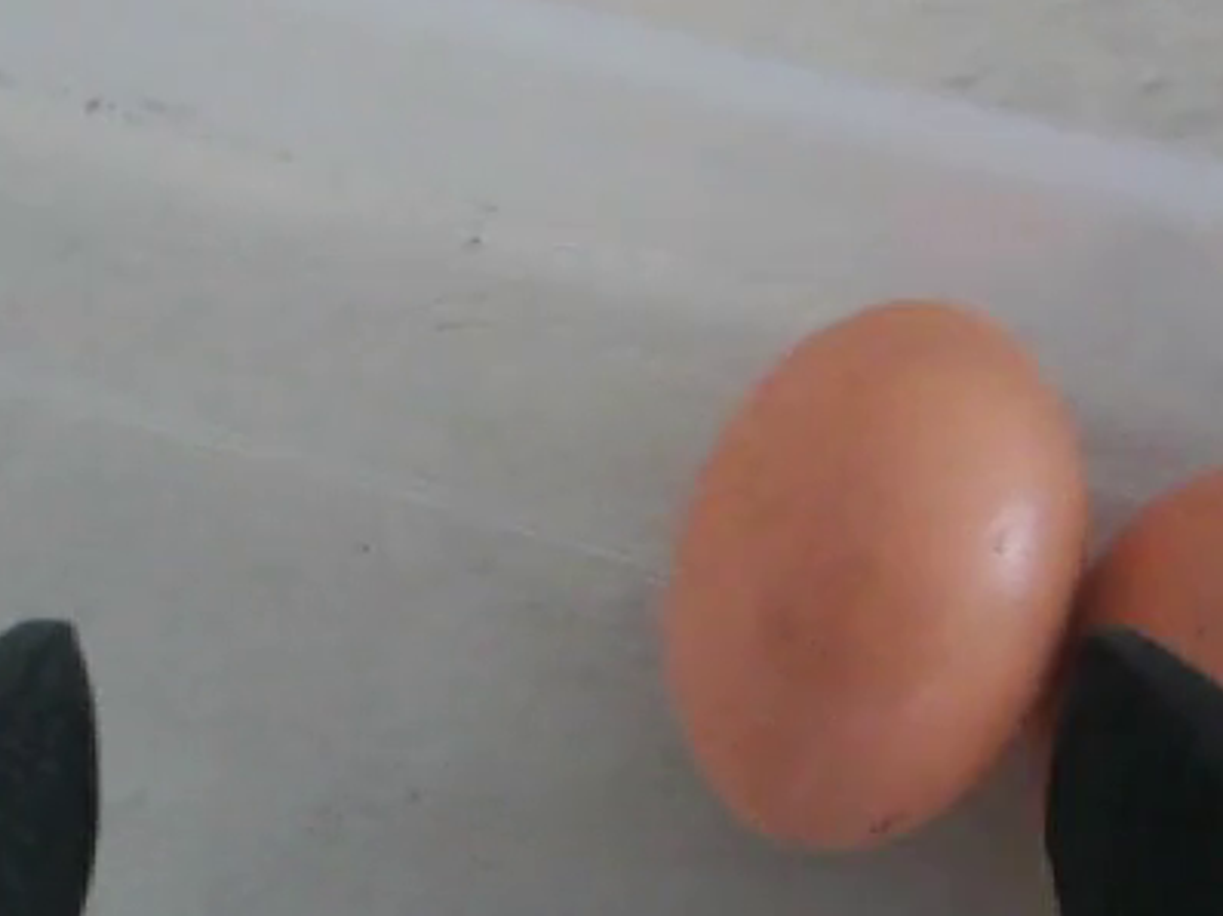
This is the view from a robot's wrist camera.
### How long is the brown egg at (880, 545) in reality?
6.0 cm

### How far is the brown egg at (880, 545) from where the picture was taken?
15.5 cm

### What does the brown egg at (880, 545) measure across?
3.9 cm

